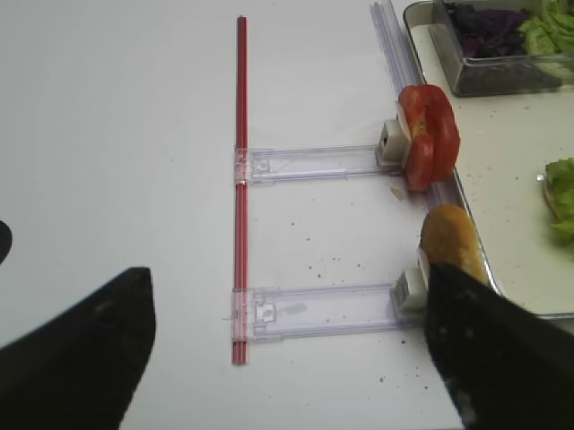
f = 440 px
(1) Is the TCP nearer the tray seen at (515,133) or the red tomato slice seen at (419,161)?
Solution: red tomato slice
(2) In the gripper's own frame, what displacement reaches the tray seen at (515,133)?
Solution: right by 21.8 cm, then down by 3.0 cm, then forward by 30.8 cm
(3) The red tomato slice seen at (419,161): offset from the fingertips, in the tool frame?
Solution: right by 10.5 cm, then down by 3.3 cm, then forward by 22.9 cm
